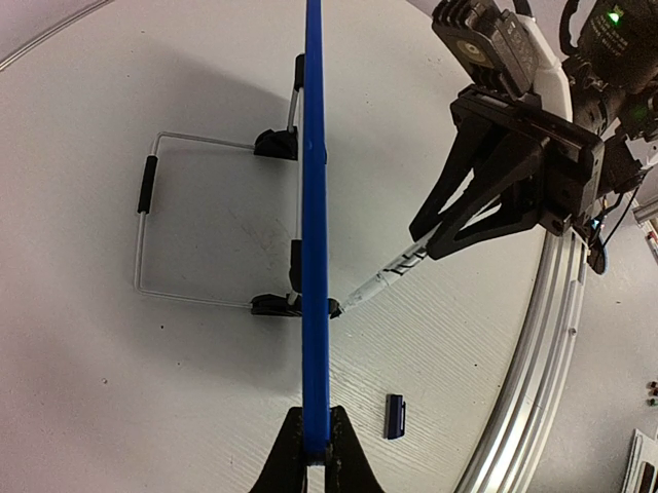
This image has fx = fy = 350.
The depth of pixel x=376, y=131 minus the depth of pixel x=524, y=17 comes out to twenty-nine centimetres.
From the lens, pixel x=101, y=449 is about twenty centimetres away.
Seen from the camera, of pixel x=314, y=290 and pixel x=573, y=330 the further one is pixel x=573, y=330.
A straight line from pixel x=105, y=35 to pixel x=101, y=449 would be forty-six centimetres long.
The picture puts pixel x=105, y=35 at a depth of thirty-four centimetres.
